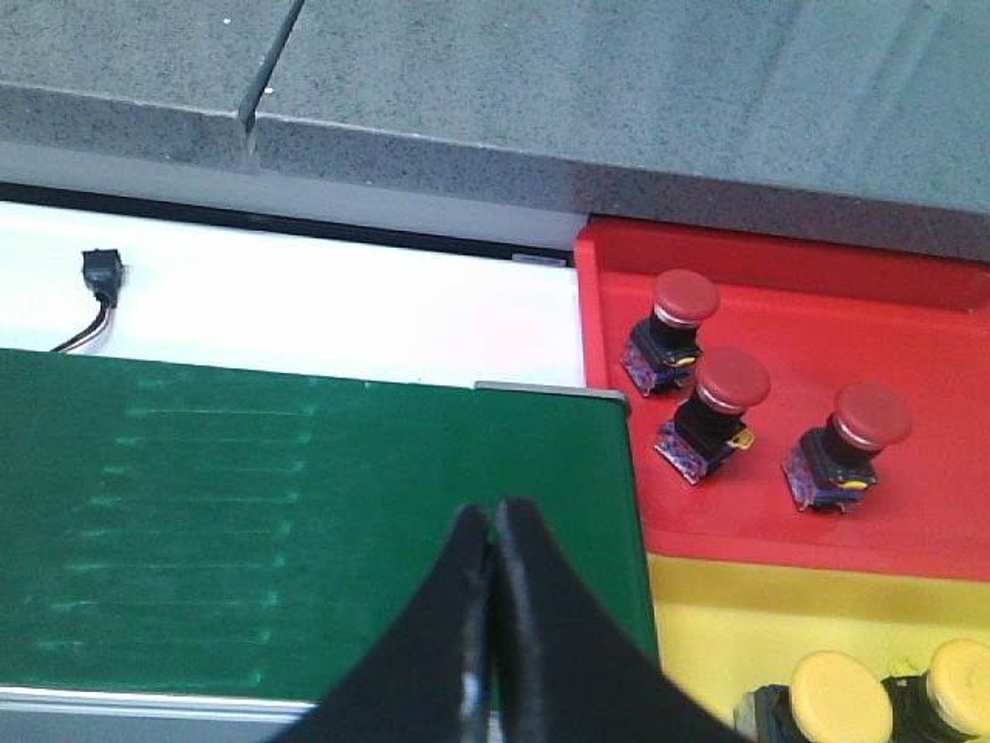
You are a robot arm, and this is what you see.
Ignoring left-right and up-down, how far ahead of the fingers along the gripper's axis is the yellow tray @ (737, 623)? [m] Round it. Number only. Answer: 0.21
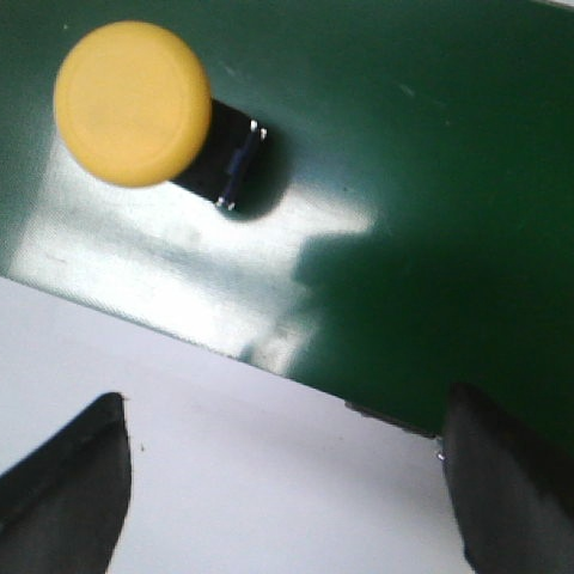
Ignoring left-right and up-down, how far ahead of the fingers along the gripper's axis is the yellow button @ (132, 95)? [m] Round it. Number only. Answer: 0.04
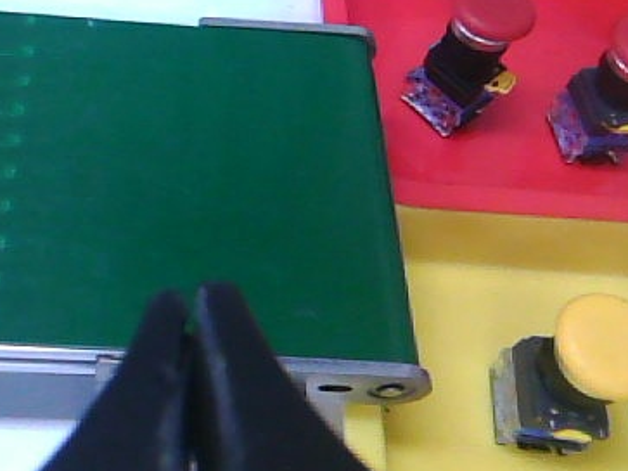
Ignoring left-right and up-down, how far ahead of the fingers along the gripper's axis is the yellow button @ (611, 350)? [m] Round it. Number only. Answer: 0.15
